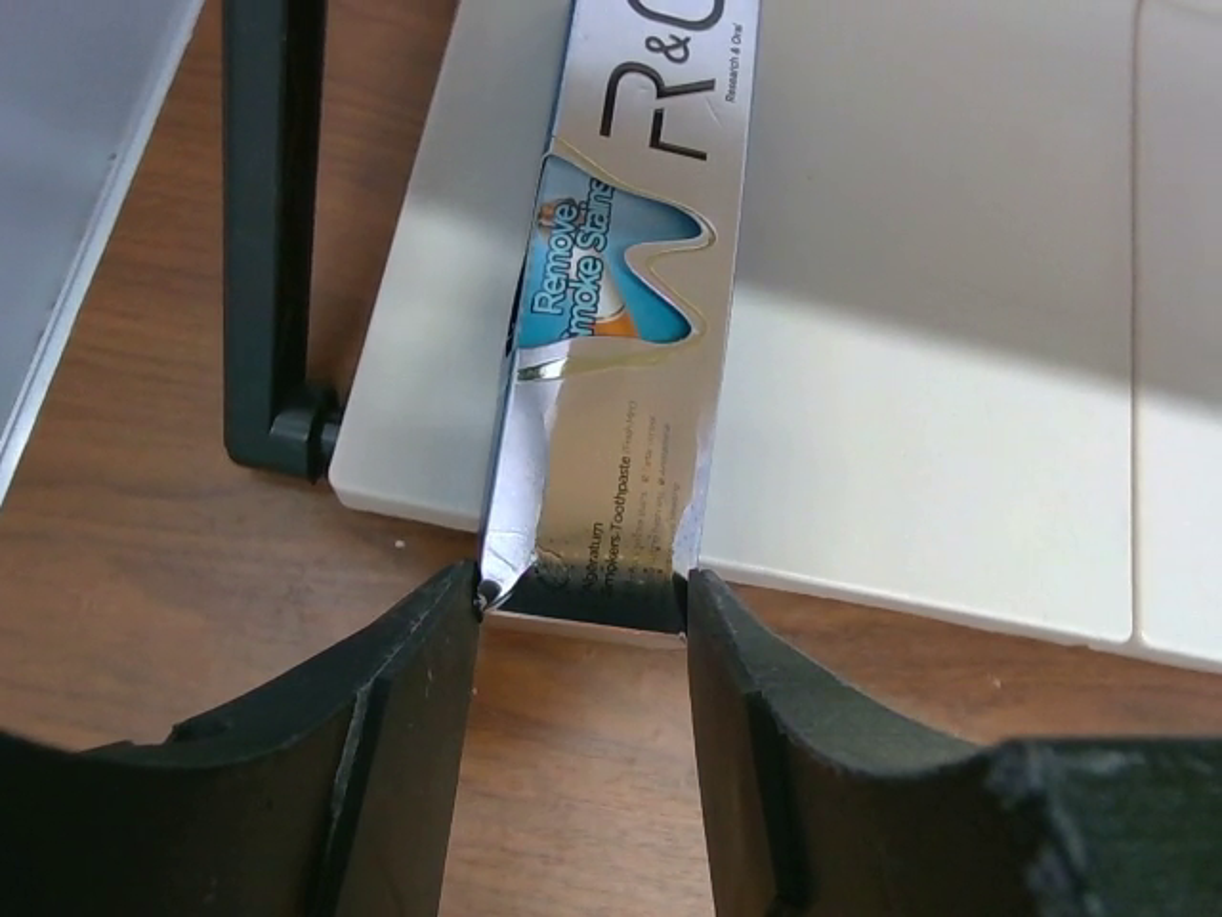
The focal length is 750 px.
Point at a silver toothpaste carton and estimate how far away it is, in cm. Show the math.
Position in the image: (625, 291)
Edges: (519, 292), (728, 320)
Apparent size = √((728 - 519)² + (320 - 292)²) = 211 px
Actual size ≈ 4.6 cm
Distance = focal length · actual size / apparent size = 750 · 4.6 / 211 = 16.4 cm
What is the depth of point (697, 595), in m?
0.128
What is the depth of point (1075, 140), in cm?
24.8
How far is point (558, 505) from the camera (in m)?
0.150
